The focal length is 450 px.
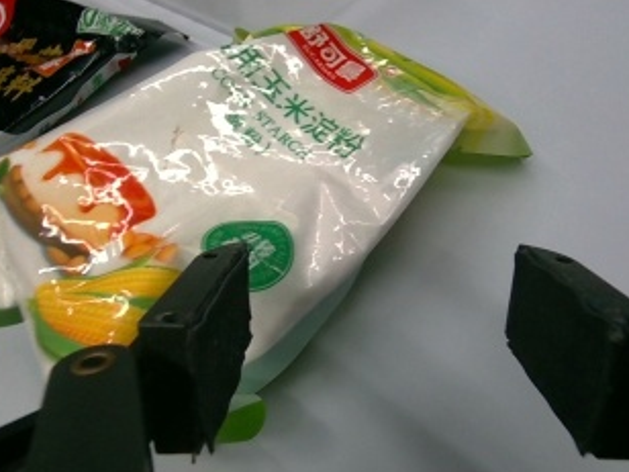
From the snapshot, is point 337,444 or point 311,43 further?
point 311,43

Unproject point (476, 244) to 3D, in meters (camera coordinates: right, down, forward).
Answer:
(0.061, 0.003, 0.163)

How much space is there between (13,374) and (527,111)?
237 millimetres

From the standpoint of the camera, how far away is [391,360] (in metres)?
0.14

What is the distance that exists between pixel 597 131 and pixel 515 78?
0.163 feet

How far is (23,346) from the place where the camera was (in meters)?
0.17

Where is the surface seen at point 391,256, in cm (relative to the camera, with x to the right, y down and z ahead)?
(2.9, 0.8, 16.7)

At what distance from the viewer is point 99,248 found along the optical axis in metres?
0.13

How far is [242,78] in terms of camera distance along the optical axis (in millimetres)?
162

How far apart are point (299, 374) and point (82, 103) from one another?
0.21 meters

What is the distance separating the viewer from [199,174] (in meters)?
0.14

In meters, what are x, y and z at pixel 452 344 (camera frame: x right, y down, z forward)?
(0.045, 0.036, 0.143)

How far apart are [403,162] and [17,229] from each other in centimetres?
12.0

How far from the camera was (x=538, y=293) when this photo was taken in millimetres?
84

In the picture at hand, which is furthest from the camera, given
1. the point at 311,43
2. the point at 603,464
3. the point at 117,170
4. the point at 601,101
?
the point at 601,101

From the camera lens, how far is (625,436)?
0.219 ft

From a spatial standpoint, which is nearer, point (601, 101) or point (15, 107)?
point (601, 101)

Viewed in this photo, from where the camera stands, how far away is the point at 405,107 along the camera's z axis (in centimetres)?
15.9

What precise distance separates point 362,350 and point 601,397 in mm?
87

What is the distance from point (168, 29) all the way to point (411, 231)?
19.7cm

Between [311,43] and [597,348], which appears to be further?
[311,43]

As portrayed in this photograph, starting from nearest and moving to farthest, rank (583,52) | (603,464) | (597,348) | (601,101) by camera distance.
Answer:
(597,348) < (603,464) < (601,101) < (583,52)

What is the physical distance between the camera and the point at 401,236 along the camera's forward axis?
0.17 m
